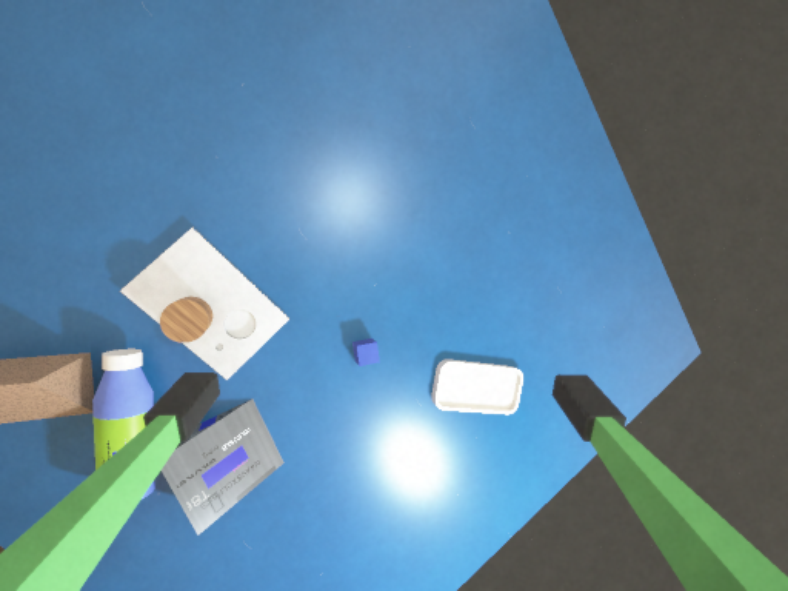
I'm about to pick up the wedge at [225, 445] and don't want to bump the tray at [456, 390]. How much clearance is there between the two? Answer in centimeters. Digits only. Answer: 19
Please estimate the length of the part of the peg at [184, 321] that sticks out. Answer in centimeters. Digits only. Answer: 3
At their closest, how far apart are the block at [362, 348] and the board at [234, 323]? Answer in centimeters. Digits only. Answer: 8
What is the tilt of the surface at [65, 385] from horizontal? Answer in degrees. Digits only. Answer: 90
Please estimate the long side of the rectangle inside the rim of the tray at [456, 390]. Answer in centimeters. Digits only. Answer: 11
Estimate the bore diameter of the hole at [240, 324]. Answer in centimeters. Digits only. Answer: 3
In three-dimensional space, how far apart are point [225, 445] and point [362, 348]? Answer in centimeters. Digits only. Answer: 17
